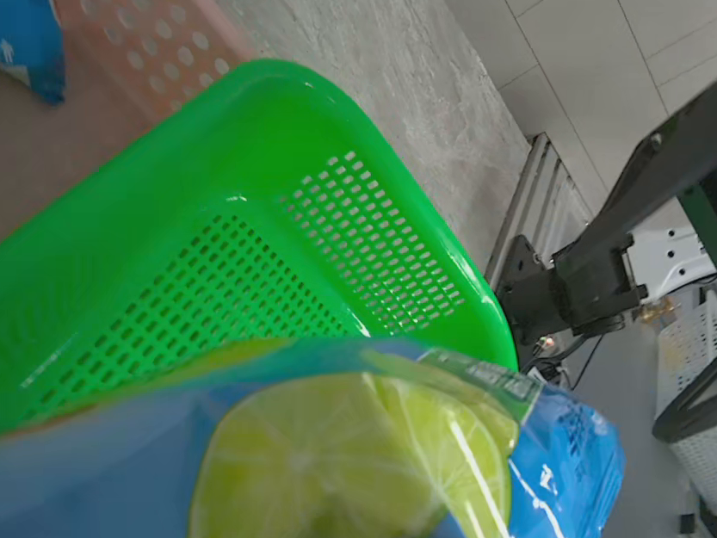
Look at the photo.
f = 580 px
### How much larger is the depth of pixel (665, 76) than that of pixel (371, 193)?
about 30.4 cm

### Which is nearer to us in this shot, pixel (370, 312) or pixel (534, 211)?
pixel (370, 312)

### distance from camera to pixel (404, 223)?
about 39.3 cm

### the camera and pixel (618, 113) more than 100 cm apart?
no

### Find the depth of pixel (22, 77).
about 34.8 cm

